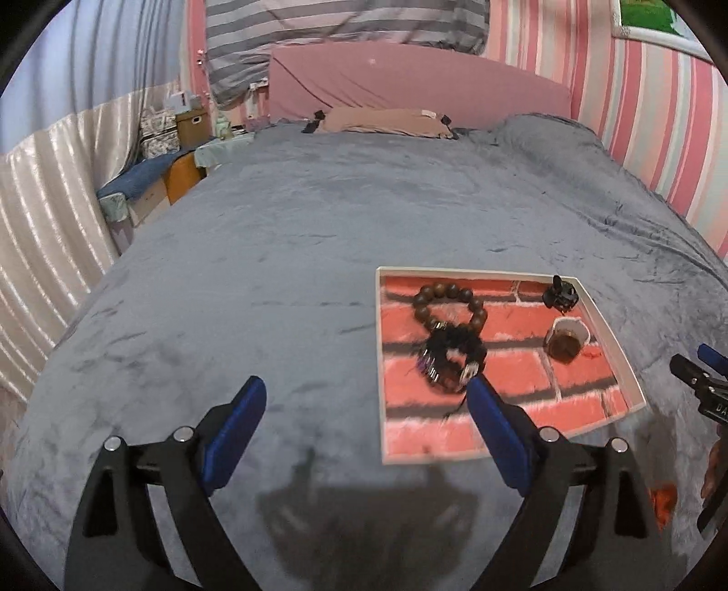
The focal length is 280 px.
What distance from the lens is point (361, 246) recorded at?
0.455 m

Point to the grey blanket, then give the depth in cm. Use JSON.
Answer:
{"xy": [273, 255], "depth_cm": 42.9}

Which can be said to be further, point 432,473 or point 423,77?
point 423,77

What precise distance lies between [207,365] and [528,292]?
0.448 meters

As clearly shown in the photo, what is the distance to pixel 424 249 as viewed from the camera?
452 mm

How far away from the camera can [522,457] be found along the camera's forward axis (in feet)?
0.208

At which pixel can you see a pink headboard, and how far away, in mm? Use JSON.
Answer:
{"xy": [410, 82], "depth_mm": 1264}

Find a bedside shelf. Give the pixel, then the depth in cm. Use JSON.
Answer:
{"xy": [144, 174], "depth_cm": 106.8}

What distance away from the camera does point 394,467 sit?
20.9 cm

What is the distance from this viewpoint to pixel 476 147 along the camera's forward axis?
109.2cm

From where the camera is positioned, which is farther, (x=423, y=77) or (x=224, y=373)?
(x=423, y=77)

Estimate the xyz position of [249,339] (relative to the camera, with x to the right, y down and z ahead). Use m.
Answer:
(-0.135, 0.049, 0.306)

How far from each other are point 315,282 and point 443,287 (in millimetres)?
174

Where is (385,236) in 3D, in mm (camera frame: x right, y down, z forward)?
(36, -107, 478)

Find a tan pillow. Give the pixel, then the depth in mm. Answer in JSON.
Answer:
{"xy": [382, 121], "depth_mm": 1254}

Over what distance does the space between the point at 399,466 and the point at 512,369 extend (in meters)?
0.170

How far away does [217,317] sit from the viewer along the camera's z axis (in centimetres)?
32.8

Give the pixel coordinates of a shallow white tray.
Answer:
(612, 337)

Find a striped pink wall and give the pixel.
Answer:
[660, 137]

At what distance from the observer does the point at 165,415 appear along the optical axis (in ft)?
0.726

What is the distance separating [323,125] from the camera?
48.36 inches

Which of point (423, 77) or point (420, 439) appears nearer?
point (420, 439)

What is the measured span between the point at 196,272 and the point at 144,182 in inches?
50.23
